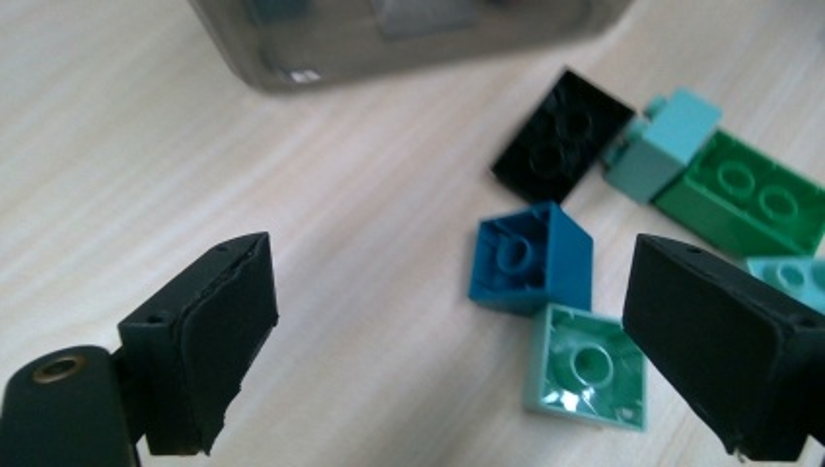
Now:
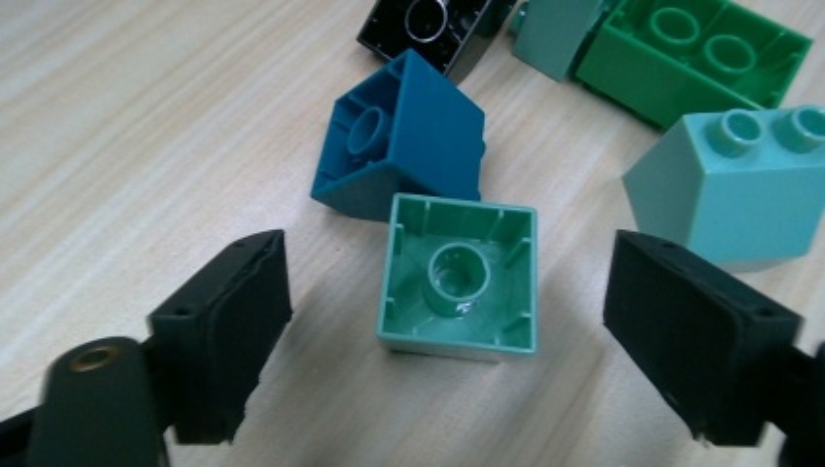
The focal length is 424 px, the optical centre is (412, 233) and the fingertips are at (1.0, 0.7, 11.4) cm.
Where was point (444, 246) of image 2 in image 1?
[580, 345]
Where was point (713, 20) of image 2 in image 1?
[764, 173]
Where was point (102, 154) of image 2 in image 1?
[302, 251]
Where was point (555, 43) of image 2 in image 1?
[642, 181]
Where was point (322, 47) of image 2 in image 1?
[457, 168]
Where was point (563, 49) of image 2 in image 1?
[647, 186]
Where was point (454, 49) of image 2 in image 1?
[568, 185]
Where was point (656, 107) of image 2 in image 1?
[717, 233]
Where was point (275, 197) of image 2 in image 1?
[433, 292]
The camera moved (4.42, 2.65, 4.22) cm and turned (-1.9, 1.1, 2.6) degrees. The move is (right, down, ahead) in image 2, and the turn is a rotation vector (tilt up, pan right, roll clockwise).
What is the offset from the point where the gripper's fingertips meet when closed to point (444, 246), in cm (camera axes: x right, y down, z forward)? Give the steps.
Same point in image 1: (580, 345)
Lens distortion: small
Without the rotation = (580, 345) rotated by (1.9, -1.1, -2.6) degrees = (574, 322)
Disparity in x = 574 - 444 = 130 px
Pixels from centre = 574 - 412 = 162 px
Depth = (focal length * move right - pixels from centre * move ahead) / disparity = (424 * 4.42 - 162 * 4.22) / 130 = (1874.08 - 683.64) / 130 = 1190.44 / 130 = 9.2 cm
Right of the camera = (x - centre x) * depth / focal length = (444 - 412) * 9.2 / 424 = 0.7 cm
Down from the camera = (y - centre y) * depth / focal length = (246 - 233) * 9.2 / 424 = 0.3 cm
Offset = (right, down, depth) - fingertips = (0.7, 0.3, 9.2) - (1.0, 0.7, 11.4) = (-0.3, -0.4, -2.2) cm
Between the fingers? maybe
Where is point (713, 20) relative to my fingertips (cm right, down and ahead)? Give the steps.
Same point in image 1: (764, 173)
Lens distortion: small
Without the rotation = (764, 173) rotated by (1.9, -1.1, -2.6) degrees = (749, 144)
Disparity in y = 144 - 20 = 124 px
Pixels from centre = 144 - 233 = -89 px
Depth = (focal length * move down - pixels from centre * move ahead) / disparity = (424 * 2.65 - (-89) * 4.22) / 124 = (1123.6 - (-375.58)) / 124 = 1499.18 / 124 = 12.1 cm
Right of the camera: about 8.7 cm
Down from the camera: about -6.2 cm
Offset = (right, down, depth) - fingertips = (8.7, -6.2, 12.1) - (1.0, 0.7, 11.4) = (7.7, -6.9, 0.7) cm
Between the fingers? no
